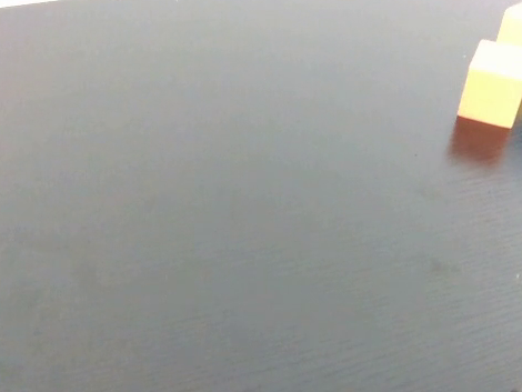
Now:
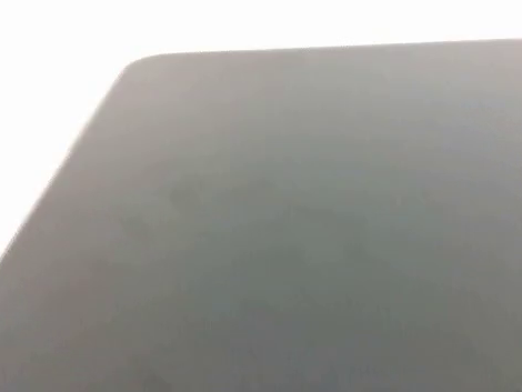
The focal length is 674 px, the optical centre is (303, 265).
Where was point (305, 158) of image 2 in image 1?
[36, 190]
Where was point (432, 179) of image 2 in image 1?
[163, 203]
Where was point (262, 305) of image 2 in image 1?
[14, 381]
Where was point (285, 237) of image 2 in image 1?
[27, 294]
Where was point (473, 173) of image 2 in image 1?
[199, 192]
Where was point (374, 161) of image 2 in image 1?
[106, 186]
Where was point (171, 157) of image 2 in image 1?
out of view
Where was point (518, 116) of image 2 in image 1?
[235, 117]
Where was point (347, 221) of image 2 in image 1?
[86, 266]
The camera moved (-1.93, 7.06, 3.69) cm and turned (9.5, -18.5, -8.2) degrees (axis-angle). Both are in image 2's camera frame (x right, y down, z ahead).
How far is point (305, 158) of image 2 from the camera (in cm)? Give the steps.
In image 1: (36, 190)
Lens distortion: small
Corrected for the turn = (36, 190) rotated by (-9.5, 18.5, 8.2) degrees = (272, 284)
Disparity in y = 284 − 158 = 126 px
Pixels from centre = 284 − 265 = 19 px
Depth = (focal length × move down − pixels from centre × move ahead) / disparity = (674 × 7.06 − 19 × 3.69) / 126 = (4758.44 − 70.11) / 126 = 4688.33 / 126 = 37.2 cm
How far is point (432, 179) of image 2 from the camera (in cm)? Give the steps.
In image 1: (163, 203)
Lens distortion: small
Corrected for the turn = (163, 203) rotated by (-9.5, 18.5, 8.2) degrees = (385, 312)
Disparity in y = 312 − 179 = 133 px
Pixels from centre = 312 − 265 = 47 px
Depth = (focal length × move down − pixels from centre × move ahead) / disparity = (674 × 7.06 − 47 × 3.69) / 133 = (4758.44 − 173.43) / 133 = 4585.01 / 133 = 34.5 cm
